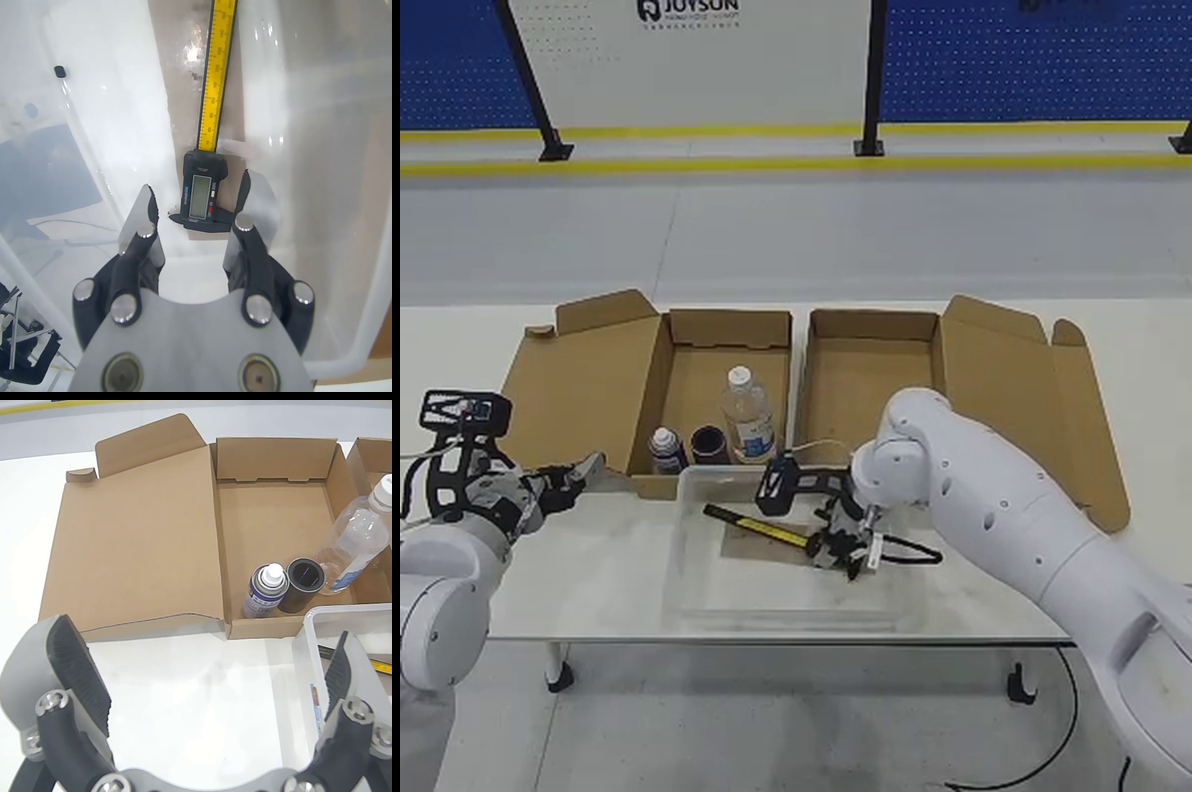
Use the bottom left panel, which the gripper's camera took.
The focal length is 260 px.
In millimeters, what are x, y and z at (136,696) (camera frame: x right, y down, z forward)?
(-79, 134, 339)

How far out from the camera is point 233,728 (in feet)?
1.04

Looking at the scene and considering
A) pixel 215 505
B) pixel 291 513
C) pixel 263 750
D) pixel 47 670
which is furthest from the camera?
pixel 291 513

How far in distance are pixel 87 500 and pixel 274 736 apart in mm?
474

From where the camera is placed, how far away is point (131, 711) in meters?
0.33

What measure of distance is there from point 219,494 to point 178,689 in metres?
0.34

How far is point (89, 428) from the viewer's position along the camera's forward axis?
1921mm

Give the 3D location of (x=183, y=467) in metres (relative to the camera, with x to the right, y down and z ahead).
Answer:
(-0.020, -0.206, 0.437)

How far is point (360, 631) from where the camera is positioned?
1.149 ft

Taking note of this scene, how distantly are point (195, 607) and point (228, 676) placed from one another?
106 millimetres

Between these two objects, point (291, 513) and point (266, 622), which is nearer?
point (266, 622)

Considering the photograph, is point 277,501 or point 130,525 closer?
point 130,525

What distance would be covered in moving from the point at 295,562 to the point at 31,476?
20.18 inches

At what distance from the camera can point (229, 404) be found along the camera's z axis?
6.544 feet

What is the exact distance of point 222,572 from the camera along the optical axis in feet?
1.19

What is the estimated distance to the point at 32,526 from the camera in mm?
465

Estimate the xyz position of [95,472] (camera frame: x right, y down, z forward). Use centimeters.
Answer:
(-18.1, -22.2, 48.9)

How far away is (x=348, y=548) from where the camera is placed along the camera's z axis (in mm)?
293

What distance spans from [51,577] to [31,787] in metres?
0.40

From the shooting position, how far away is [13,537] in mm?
457

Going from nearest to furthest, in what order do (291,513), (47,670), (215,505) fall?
(47,670) → (215,505) → (291,513)

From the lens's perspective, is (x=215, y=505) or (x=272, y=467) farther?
(x=272, y=467)

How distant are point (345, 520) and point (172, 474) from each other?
10.92 inches
